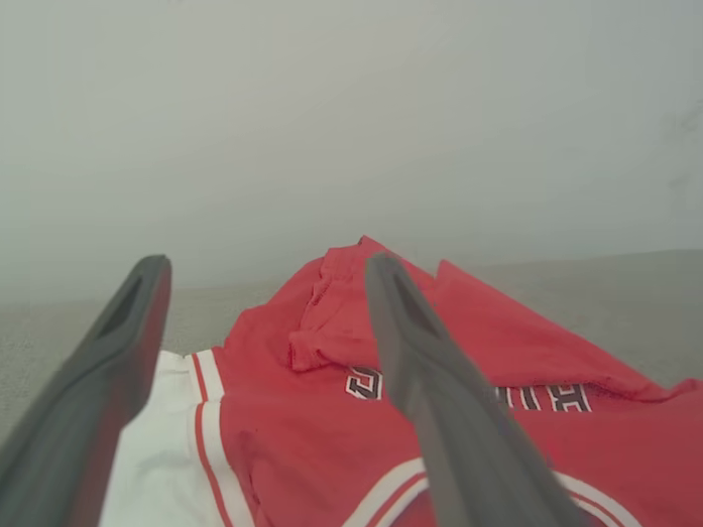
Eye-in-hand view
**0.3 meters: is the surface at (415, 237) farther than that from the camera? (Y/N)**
Y

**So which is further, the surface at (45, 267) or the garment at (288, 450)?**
the surface at (45, 267)

